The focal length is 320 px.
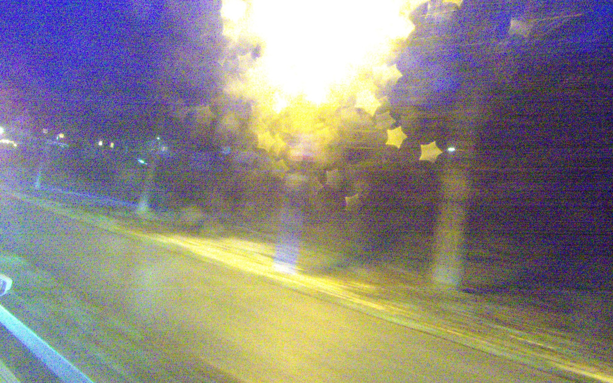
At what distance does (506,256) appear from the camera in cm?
830

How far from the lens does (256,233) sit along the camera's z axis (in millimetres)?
12226

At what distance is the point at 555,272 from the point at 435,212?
12.6ft

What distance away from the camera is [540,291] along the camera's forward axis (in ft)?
23.0

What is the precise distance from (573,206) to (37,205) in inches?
669

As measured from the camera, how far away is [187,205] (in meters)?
30.3

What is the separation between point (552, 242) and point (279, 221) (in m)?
9.32

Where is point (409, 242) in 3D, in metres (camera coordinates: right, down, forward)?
(3.16, 1.28, 9.84)

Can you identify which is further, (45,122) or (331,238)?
(45,122)

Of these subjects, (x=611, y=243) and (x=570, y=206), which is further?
(x=570, y=206)

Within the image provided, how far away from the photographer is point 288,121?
5700mm

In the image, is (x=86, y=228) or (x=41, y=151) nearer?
(x=86, y=228)

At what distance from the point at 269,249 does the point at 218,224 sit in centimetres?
747

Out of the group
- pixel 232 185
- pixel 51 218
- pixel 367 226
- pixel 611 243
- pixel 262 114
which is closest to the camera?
pixel 262 114

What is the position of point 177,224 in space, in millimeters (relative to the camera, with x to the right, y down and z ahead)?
(-5413, 956, 13049)

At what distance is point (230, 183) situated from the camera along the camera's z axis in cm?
2930

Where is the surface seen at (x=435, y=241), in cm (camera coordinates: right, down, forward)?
(386, 121, 949)

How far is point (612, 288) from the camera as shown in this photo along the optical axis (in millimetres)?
6853

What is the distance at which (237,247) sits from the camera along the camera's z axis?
27.3ft

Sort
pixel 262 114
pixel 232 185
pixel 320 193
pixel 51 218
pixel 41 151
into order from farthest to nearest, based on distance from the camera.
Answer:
pixel 232 185 > pixel 41 151 > pixel 320 193 > pixel 51 218 > pixel 262 114

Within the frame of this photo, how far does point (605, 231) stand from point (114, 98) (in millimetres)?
16181

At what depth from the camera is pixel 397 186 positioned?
12950 mm

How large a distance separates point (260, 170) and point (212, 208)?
842 centimetres
